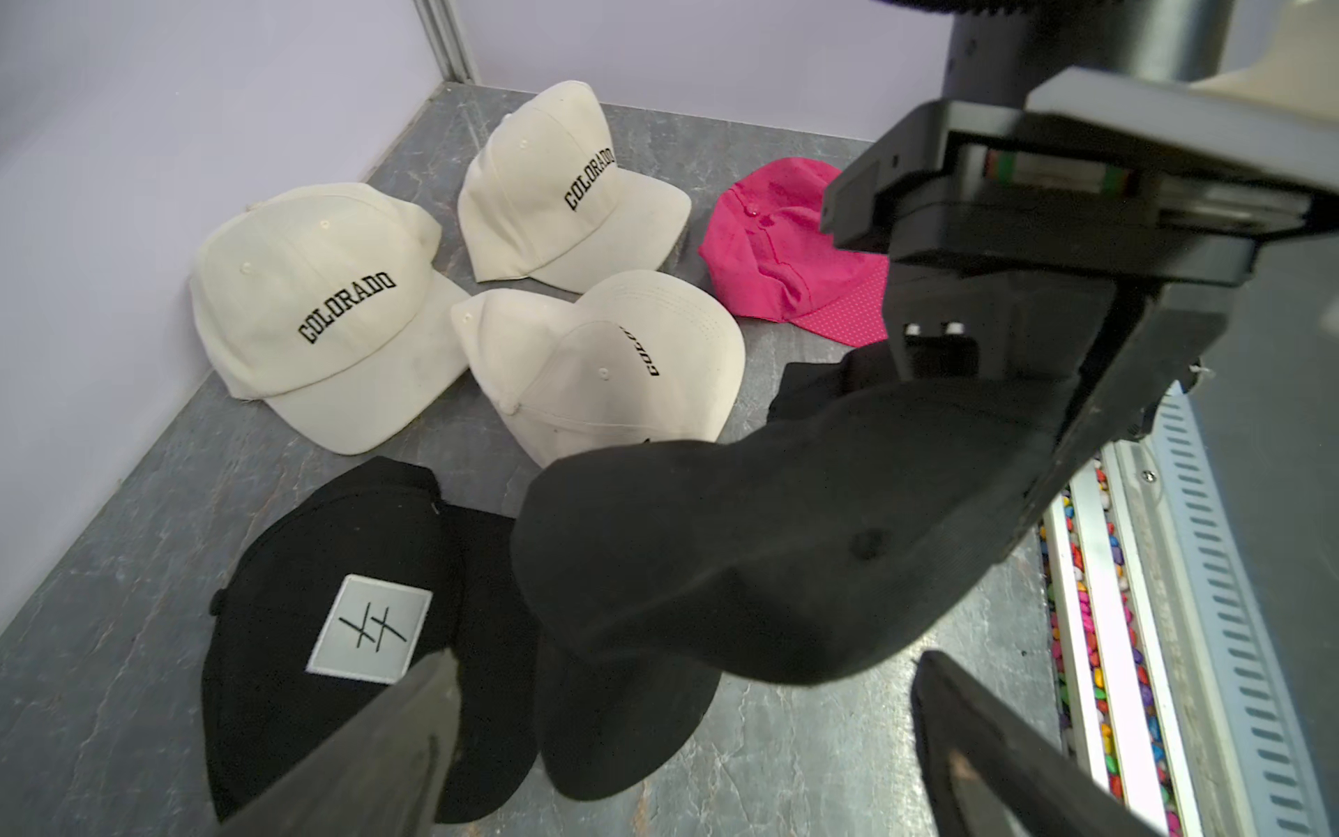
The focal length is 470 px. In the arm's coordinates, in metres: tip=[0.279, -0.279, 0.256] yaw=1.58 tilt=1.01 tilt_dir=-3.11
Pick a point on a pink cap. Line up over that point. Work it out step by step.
Pink cap: at (783, 277)
Going straight down, the gripper lands at: (687, 705)
Gap right in the image: about 0.092 m
Gap up in the image: about 0.316 m
Image right, in the arm's axes = (cos(yaw), sin(yaw)) = (cos(1.58), sin(1.58)) = (-0.009, 1.000)
Image up, in the arm's axes = (-sin(yaw), cos(yaw)) = (-1.000, -0.009)
Move = gap right * image right + gap up * image up = 0.092 * (-0.009, 1.000) + 0.316 * (-1.000, -0.009) = (-0.317, 0.089) m
Goal = tip + move = (0.279, -0.279) + (-0.317, 0.089) = (-0.038, -0.190) m
Length of the move = sqrt((-0.317)^2 + 0.089^2) = 0.329 m
Lined up before the move (within 0.02 m)? 0.329 >= 0.02, so no
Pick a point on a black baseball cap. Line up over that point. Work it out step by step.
Black baseball cap: at (374, 579)
Going straight down, the gripper lands at: (687, 705)
Gap right in the image: about -0.188 m
Gap up in the image: about 0.060 m
Image right, in the arm's axes = (cos(yaw), sin(yaw)) = (cos(1.58), sin(1.58)) = (-0.009, 1.000)
Image up, in the arm's axes = (-sin(yaw), cos(yaw)) = (-1.000, -0.009)
Move = gap right * image right + gap up * image up = -0.188 * (-0.009, 1.000) + 0.060 * (-1.000, -0.009) = (-0.058, -0.189) m
Goal = tip + move = (0.279, -0.279) + (-0.058, -0.189) = (0.221, -0.468) m
Length of the move = sqrt((-0.058)^2 + (-0.189)^2) = 0.198 m
Lined up before the move (within 0.02 m)? 0.198 >= 0.02, so no
